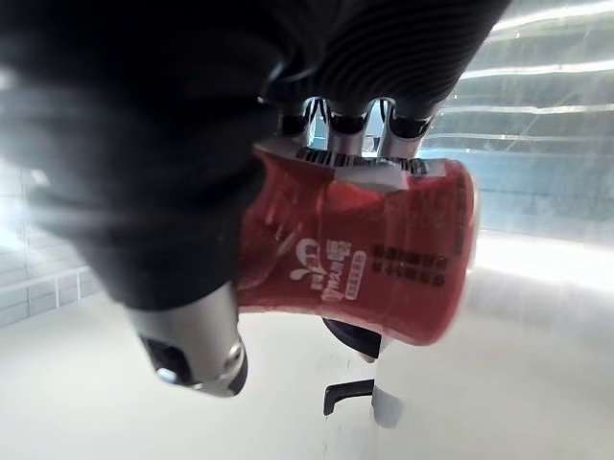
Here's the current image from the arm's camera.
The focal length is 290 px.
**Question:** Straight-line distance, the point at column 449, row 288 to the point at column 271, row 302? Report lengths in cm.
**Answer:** 5.6 cm

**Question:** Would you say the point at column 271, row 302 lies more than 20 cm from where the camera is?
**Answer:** no

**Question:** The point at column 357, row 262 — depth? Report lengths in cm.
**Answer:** 9.2 cm

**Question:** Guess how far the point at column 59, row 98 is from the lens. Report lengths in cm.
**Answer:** 4.1 cm

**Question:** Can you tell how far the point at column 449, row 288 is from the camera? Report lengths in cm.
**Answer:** 9.0 cm

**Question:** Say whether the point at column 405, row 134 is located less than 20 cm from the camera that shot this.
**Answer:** yes

